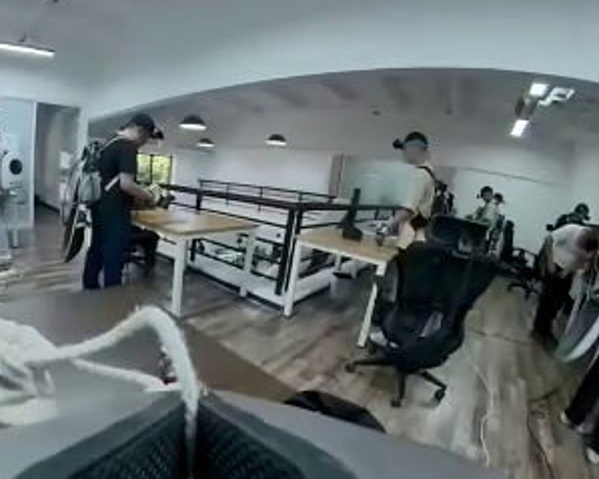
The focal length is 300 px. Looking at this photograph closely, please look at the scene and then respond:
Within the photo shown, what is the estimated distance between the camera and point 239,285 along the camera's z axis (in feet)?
9.858

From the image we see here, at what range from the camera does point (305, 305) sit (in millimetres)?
3021

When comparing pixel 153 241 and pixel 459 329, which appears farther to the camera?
pixel 153 241

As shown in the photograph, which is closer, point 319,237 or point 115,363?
point 115,363

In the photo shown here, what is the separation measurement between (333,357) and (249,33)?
3.031m

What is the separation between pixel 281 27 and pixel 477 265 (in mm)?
2515

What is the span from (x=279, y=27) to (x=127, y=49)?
2726mm

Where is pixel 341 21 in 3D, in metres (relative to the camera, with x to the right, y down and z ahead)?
(0.451, -1.786, 2.288)

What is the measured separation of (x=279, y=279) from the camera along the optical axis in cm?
285.4

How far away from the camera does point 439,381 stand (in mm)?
1944

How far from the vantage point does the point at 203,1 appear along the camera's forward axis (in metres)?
2.846

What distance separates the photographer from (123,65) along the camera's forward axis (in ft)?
12.110

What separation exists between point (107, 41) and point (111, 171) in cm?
405.0

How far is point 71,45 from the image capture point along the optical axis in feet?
11.671

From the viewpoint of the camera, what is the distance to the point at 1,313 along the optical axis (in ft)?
1.760

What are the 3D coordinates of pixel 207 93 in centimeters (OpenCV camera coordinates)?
(-96.0, -167.6, 311.3)

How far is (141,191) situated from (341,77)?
1917 mm

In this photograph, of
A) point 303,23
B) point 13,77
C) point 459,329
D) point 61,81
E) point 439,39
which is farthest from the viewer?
point 61,81

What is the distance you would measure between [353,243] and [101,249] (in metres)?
2.043

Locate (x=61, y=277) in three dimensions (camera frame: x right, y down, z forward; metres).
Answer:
(-2.342, 0.399, 2.370)

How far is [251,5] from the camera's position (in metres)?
2.615

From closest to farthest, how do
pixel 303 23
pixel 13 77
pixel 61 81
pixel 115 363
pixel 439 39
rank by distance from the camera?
pixel 115 363 < pixel 439 39 < pixel 303 23 < pixel 13 77 < pixel 61 81
